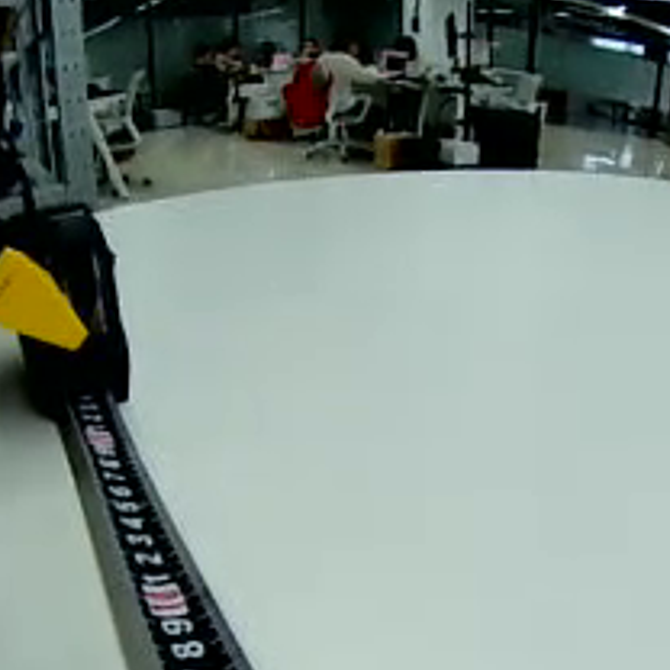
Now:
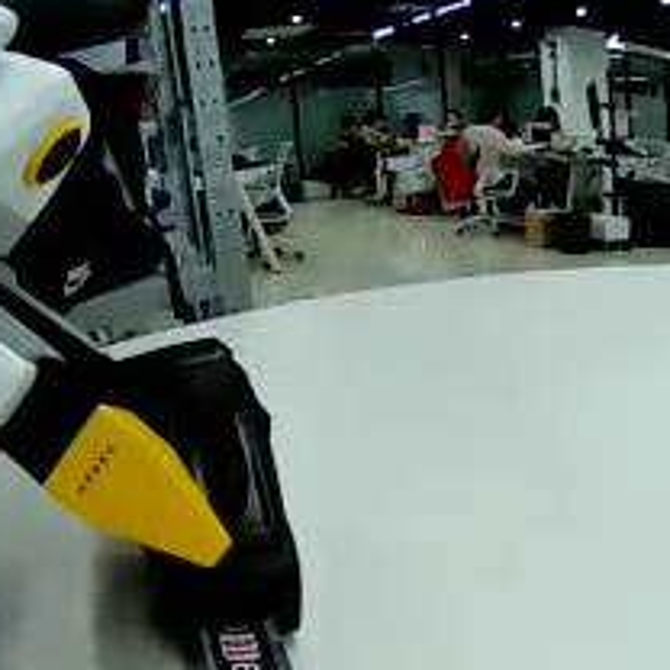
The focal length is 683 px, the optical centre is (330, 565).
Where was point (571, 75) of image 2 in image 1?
[433, 6]
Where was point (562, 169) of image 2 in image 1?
[414, 95]
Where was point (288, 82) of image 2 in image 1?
[144, 11]
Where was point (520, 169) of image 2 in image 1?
[372, 95]
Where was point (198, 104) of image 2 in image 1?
[57, 36]
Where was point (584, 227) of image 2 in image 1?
[434, 151]
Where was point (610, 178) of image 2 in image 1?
[463, 106]
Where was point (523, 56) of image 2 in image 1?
out of view
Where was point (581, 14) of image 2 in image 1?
out of view
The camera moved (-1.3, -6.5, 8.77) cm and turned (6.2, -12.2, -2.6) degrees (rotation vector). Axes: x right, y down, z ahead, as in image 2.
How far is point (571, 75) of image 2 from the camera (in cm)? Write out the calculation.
Same point in image 1: (433, 6)
Lens distortion: too large to triangulate
Depth ≈ 464.2 cm
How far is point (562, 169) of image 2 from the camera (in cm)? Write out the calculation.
Same point in image 1: (414, 95)
Lens distortion: too large to triangulate
Depth ≈ 376.3 cm
